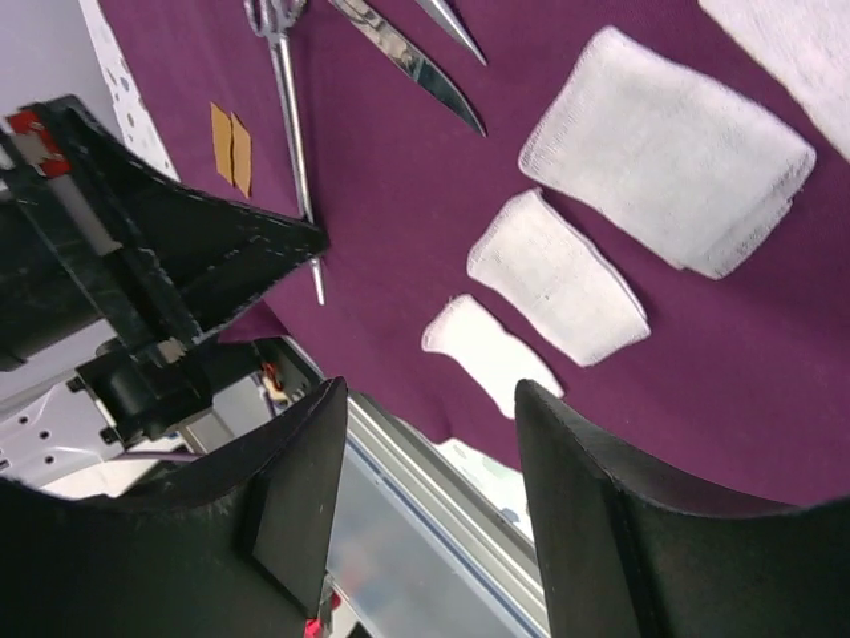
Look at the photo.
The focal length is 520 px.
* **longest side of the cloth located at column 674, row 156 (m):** 0.074
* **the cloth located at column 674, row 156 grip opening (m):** 0.050
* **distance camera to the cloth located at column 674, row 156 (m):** 0.150
